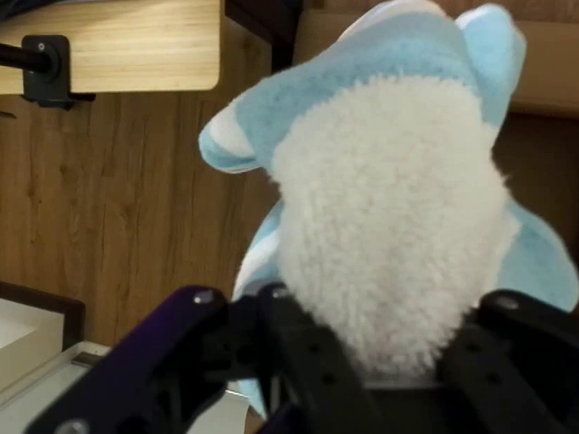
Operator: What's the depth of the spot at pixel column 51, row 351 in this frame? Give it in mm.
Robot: 1675 mm, roughly.
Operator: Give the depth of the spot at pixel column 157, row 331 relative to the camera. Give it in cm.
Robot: I'd say 10.7 cm.
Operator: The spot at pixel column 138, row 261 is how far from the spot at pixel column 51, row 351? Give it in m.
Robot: roughly 0.424 m
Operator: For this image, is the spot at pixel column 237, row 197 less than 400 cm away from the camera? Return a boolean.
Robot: True
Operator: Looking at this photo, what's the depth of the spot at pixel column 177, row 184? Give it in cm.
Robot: Roughly 164.0 cm.
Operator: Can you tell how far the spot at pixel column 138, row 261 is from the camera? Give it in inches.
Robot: 67.6 in from the camera.
